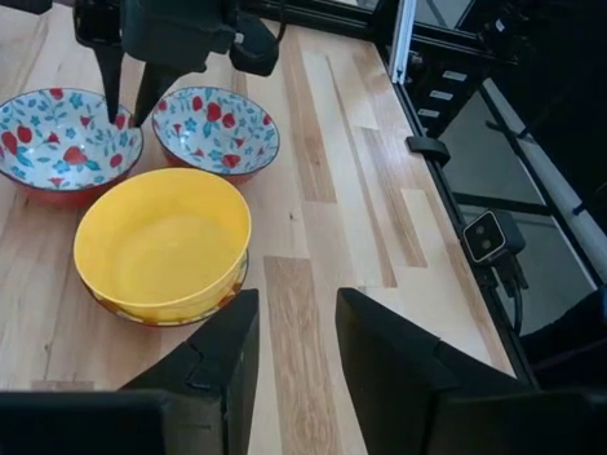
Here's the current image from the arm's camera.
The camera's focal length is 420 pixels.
Q: Would a gripper entering from the left border of the photo reach the plain yellow bowl near (162, 241) sooner than one entering from the right border?
A: yes
Q: Scanning sideways across the image, starting from which edge, left or right, would the plain yellow bowl near (162, 241) turn up later?
A: right
Q: Starting at the middle of the photo, does the path to the patterned bowl near (67, 154) head towards or away from the left border?
A: towards
